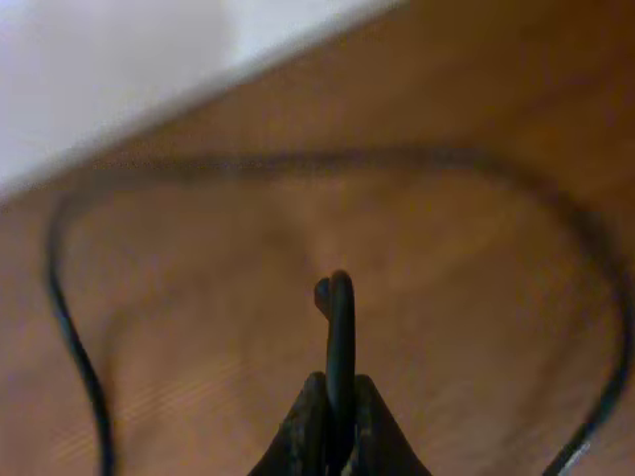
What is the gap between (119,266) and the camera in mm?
207

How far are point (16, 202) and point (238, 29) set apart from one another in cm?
14.4

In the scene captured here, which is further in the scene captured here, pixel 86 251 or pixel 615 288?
pixel 86 251

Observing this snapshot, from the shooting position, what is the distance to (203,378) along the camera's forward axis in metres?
0.18

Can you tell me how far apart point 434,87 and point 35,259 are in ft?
0.69

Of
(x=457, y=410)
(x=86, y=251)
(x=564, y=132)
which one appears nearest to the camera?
(x=457, y=410)

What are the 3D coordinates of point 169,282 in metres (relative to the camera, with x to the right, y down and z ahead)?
(-0.067, 0.020, 0.199)

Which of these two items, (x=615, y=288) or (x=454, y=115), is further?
(x=454, y=115)

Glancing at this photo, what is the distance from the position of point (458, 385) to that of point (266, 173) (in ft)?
0.41

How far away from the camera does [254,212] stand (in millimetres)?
202

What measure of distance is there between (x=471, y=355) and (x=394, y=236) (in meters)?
0.06

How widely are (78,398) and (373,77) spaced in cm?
20.0

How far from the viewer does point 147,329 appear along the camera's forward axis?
0.20 m

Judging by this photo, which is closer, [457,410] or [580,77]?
[457,410]

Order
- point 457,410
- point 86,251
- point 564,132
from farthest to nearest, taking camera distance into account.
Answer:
point 86,251 → point 564,132 → point 457,410

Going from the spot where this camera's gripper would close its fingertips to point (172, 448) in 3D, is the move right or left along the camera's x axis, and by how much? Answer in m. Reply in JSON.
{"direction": "left", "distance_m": 0.064}

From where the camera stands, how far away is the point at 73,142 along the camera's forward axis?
0.760 feet

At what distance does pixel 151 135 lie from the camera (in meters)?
0.22

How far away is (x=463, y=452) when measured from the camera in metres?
0.16

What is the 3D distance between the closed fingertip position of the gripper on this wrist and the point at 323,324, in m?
0.09

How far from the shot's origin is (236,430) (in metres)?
0.18

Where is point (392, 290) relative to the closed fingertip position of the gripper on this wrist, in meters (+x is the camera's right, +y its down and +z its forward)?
(0.026, -0.013, 0.085)

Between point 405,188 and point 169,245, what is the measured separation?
0.11 metres

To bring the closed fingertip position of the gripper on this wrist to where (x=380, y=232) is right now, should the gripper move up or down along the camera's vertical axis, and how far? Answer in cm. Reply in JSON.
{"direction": "up", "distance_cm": 3.7}

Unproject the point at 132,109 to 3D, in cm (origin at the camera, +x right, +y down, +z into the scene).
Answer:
(-9.6, -6.7, 22.9)

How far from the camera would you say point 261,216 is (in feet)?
0.66

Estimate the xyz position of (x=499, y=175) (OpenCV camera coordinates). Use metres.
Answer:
(0.081, -0.028, 0.185)
